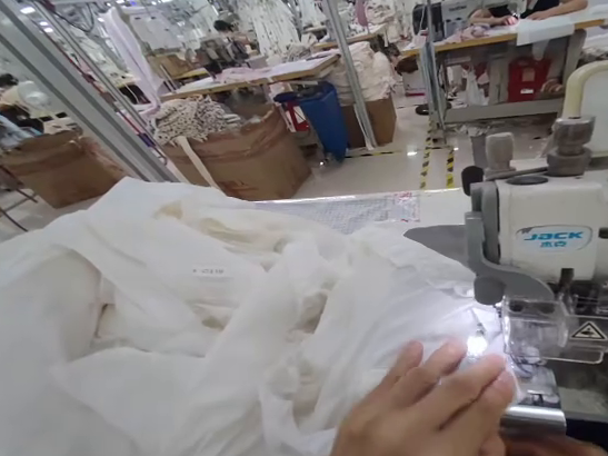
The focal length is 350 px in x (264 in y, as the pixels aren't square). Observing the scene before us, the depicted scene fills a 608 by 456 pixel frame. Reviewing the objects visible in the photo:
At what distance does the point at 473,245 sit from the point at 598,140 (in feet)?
0.38

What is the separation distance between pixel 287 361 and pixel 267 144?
1.75m

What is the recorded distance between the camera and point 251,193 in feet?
6.57

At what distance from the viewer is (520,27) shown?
1.52 meters

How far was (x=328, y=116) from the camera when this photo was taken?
6.674ft

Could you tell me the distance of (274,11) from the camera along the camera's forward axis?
3685mm

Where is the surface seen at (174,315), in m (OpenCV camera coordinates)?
(-0.130, 0.120, 0.390)

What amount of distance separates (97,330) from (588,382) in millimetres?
516

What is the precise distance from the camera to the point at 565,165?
0.15m

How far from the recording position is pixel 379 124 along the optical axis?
2.43m

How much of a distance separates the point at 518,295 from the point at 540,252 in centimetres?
3.2

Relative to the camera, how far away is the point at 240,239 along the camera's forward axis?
0.52 meters

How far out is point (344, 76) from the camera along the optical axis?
2052 millimetres

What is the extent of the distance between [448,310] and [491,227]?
111mm

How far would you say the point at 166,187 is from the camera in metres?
0.55

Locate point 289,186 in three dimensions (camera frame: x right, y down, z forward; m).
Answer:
(-0.070, -0.311, 2.049)

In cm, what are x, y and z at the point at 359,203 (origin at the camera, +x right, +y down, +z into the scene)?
(10.3, -6.0, 62.5)
